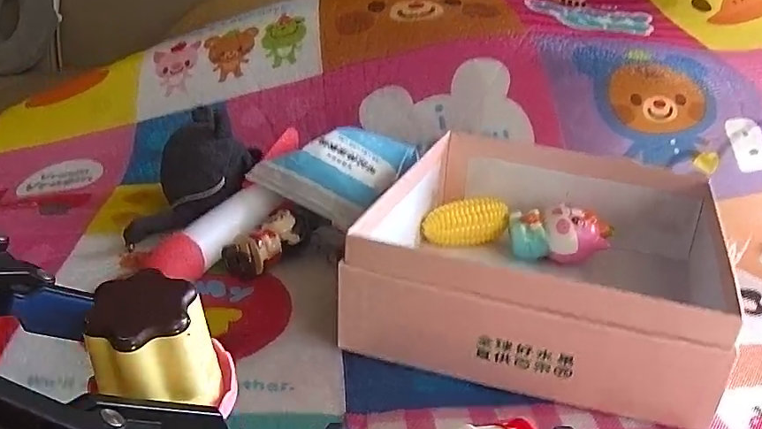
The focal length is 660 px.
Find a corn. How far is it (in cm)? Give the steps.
Location: (469, 219)
Endpoints: (422, 222), (506, 222)
Apparent size = 506 - 422 = 84 px
Actual size ≈ 5.9 cm
Distance = focal length · actual size / apparent size = 660 · 5.9 / 84 = 46.4 cm
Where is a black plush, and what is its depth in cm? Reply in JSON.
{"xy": [204, 167], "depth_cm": 43.8}
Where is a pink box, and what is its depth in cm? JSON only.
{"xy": [631, 331], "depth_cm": 29.2}
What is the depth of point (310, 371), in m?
0.332
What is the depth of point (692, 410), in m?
0.305
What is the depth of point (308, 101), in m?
0.572
